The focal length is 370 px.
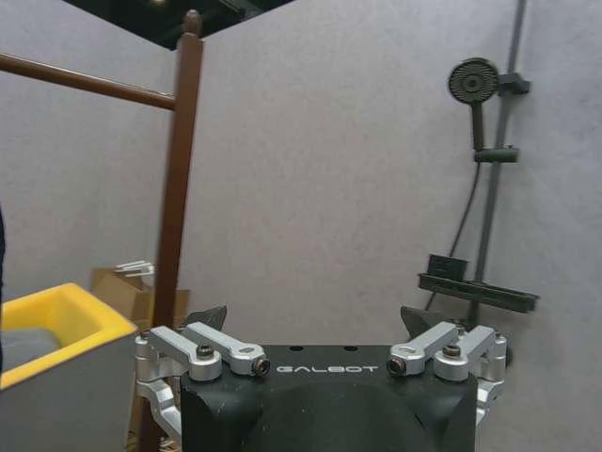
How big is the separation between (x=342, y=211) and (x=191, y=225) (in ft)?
3.103

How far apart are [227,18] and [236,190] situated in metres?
4.250

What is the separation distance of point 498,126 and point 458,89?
17.1 centimetres

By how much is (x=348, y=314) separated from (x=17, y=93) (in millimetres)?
1858

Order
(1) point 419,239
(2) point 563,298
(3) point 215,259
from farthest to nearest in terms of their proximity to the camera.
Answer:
(3) point 215,259, (1) point 419,239, (2) point 563,298

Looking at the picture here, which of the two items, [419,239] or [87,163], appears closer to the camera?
[419,239]

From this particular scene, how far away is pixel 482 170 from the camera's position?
1.041 metres

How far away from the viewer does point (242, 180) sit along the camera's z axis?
1.722 metres

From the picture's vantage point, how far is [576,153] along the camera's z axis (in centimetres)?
90.9

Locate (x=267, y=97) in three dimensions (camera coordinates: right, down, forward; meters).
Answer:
(-0.131, -0.584, 1.645)

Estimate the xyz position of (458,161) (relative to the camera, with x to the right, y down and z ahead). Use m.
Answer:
(0.481, -0.198, 1.091)

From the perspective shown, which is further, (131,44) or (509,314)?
(131,44)

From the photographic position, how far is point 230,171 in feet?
5.833

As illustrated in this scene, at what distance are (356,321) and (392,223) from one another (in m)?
0.361

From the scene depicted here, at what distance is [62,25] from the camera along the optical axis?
1815 mm

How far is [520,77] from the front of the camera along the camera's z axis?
3.106 feet

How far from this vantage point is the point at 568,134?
921 mm

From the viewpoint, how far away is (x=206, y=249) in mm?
1870

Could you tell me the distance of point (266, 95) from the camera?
1651 mm

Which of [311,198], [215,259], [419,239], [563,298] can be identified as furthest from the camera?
[215,259]

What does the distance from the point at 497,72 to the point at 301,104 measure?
811mm

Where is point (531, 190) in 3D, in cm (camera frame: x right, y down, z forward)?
(62.1, -9.8, 96.5)
